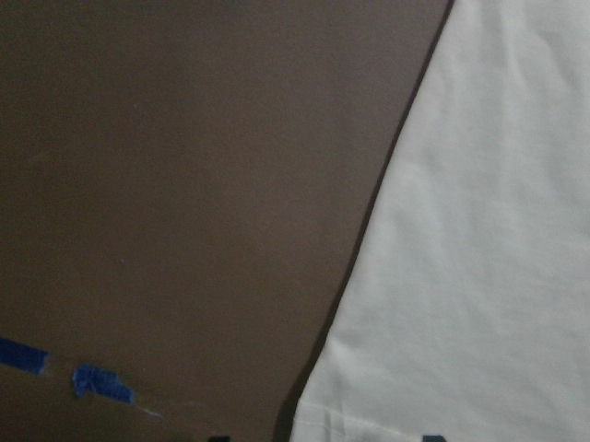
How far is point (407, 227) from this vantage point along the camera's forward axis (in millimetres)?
170

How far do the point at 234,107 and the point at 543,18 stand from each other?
12.6 cm

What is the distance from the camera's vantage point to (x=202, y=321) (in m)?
0.171

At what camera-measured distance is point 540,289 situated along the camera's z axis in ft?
0.563

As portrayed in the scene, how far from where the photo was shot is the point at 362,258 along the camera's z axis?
0.171 m

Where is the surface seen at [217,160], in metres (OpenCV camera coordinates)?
(-0.031, -0.025, 0.169)

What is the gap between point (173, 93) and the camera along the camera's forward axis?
0.549 ft

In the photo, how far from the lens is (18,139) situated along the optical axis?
16.8 cm

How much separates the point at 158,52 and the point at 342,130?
0.255 ft

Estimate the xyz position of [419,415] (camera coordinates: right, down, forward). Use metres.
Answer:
(0.050, 0.078, 0.173)

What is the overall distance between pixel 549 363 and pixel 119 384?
0.174m

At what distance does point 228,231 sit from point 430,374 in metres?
0.099

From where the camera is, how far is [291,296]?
0.561ft

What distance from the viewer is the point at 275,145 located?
16.9cm

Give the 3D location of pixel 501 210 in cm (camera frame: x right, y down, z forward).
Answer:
(8.2, -0.5, 17.0)

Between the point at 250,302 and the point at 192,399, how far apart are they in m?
0.046

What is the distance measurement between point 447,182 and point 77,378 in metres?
0.166

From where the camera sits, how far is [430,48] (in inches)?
6.62
